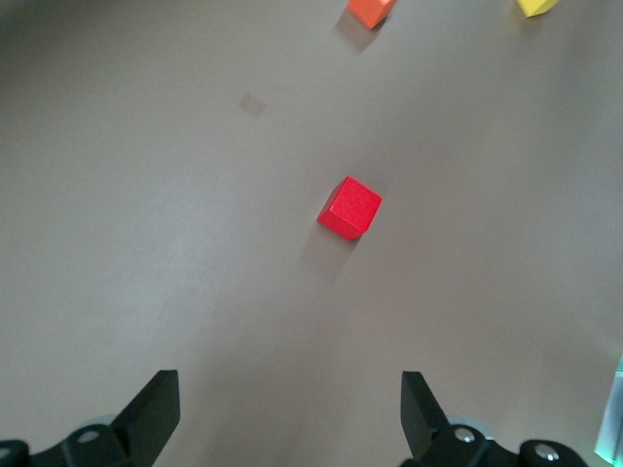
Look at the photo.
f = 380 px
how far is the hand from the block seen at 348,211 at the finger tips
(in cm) approximately 27.3 centimeters
